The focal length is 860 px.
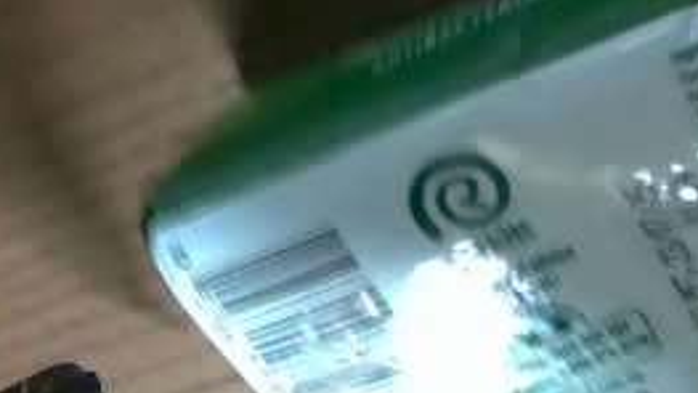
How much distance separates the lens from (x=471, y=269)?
0.227 ft

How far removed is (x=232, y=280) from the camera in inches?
3.06

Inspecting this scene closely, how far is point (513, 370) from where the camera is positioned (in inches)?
2.88

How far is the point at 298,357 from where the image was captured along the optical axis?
0.08 metres

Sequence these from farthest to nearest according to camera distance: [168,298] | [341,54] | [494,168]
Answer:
[168,298]
[341,54]
[494,168]

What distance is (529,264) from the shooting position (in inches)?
2.64

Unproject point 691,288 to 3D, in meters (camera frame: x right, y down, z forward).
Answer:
(0.026, 0.007, 0.063)

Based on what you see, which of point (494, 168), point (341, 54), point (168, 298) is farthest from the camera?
point (168, 298)

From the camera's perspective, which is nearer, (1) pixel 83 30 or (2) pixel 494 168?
(2) pixel 494 168

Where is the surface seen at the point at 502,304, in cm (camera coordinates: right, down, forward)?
(1.3, 0.9, 7.0)

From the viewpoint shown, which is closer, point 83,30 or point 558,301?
point 558,301

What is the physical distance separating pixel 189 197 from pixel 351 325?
0.02m

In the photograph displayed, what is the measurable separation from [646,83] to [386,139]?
2.0cm

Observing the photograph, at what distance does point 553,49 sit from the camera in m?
0.06

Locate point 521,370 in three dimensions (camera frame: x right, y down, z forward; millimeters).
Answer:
(15, 15, 73)

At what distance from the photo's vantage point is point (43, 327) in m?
0.12

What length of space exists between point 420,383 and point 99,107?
0.05 metres

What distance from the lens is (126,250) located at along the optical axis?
11.0 centimetres

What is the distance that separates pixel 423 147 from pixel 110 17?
0.140 ft

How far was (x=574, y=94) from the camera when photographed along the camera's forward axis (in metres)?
0.06

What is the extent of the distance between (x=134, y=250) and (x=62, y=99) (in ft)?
0.07
